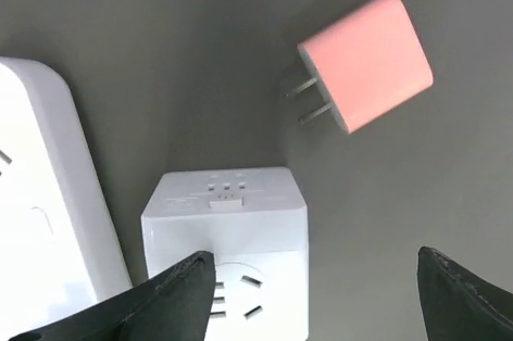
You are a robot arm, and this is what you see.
(1) Is it wrong to say that the white cube socket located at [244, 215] sits left of the white power strip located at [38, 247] from the camera's point of view?
Solution: Yes
(2) If this photo were printed on thin paper and viewed through the back against a light, would the white cube socket appear to the right or left of the white power strip?
Solution: Left
